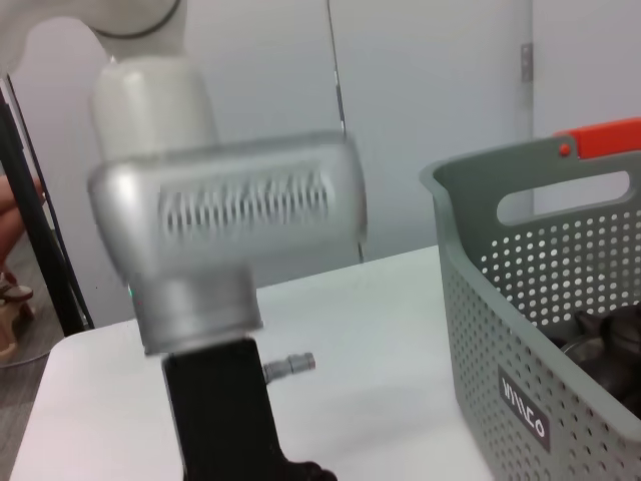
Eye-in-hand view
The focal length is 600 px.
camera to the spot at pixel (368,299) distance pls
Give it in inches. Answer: 25.6
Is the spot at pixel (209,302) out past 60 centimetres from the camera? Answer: No.
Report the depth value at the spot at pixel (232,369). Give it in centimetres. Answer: 32.1
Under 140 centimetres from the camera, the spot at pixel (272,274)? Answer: Yes.
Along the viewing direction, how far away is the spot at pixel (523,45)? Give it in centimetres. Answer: 72.4
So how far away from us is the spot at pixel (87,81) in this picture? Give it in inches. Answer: 27.9
